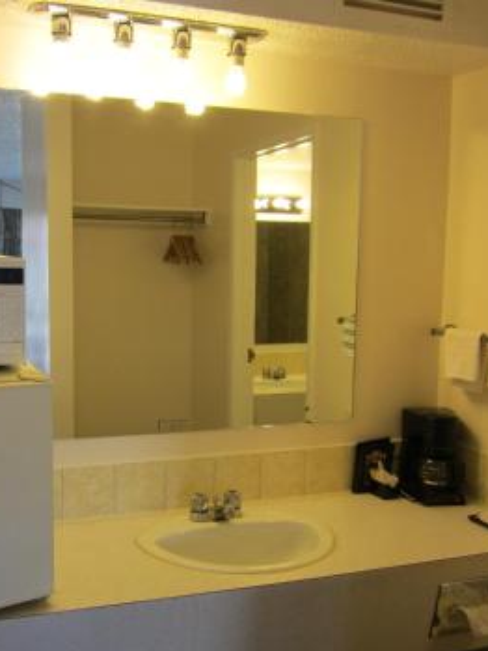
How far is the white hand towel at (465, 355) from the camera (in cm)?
228.7
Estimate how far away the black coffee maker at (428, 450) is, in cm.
232.4
